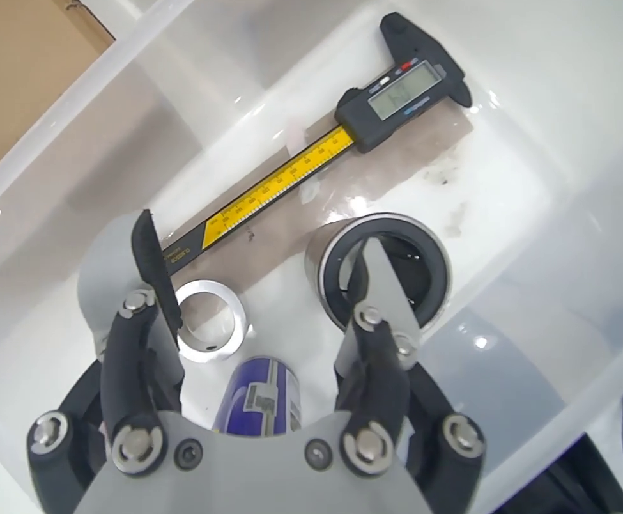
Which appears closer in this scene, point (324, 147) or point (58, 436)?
point (58, 436)

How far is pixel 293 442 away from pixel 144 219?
0.09 meters

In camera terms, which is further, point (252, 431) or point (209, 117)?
point (209, 117)

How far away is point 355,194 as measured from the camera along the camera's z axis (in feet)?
0.63

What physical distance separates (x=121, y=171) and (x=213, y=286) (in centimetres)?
7.9

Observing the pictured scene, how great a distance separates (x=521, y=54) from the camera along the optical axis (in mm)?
197

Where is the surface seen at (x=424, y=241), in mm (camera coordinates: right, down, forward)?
(46, -6, 134)

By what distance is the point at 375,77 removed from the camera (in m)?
0.19

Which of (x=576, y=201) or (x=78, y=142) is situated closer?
(x=78, y=142)

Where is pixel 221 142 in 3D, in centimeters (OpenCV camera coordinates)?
(-5.6, -7.3, 18.4)

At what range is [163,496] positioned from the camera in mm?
52

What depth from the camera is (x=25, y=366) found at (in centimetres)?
18.6

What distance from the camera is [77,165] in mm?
110

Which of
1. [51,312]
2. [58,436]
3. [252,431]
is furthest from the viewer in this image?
[51,312]

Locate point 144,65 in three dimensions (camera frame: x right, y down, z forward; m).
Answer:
(-0.059, -0.069, 0.097)

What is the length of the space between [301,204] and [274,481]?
15.1cm

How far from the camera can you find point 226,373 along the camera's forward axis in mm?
194

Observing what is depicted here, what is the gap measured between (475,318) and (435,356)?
33 millimetres

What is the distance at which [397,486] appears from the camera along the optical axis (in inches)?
2.36

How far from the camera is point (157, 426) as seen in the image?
60 millimetres

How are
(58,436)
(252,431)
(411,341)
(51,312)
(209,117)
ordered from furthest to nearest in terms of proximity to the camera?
1. (51,312)
2. (209,117)
3. (252,431)
4. (411,341)
5. (58,436)

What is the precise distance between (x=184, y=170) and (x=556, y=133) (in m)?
0.23

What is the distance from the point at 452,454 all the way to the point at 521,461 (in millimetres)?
52
